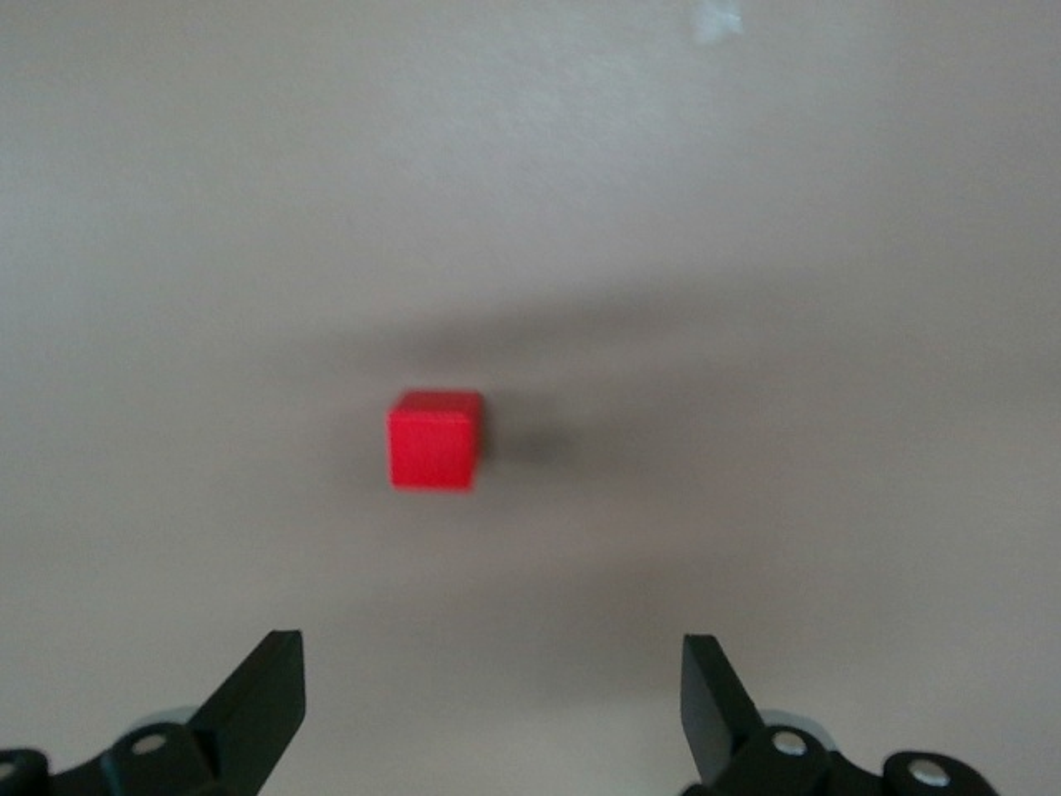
object width the red block (cm): 5.0
depth at the red block (cm): 36.0
